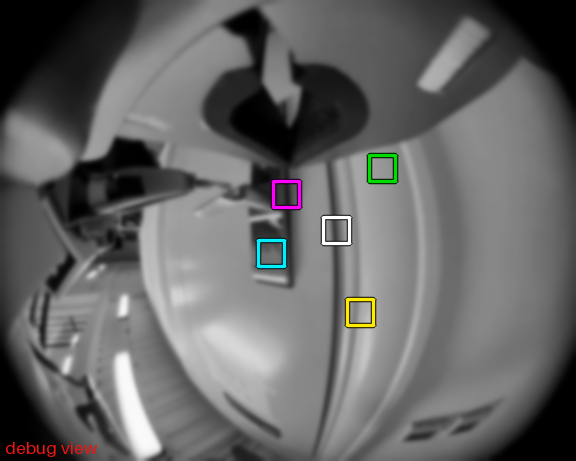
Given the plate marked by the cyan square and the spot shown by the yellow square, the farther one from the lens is the plate marked by the cyan square.
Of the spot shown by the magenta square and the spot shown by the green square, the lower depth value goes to the spot shown by the green square.
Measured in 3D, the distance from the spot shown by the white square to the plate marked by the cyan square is 93 mm.
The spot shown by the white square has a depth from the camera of 153 mm.
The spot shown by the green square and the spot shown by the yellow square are 159 mm apart.
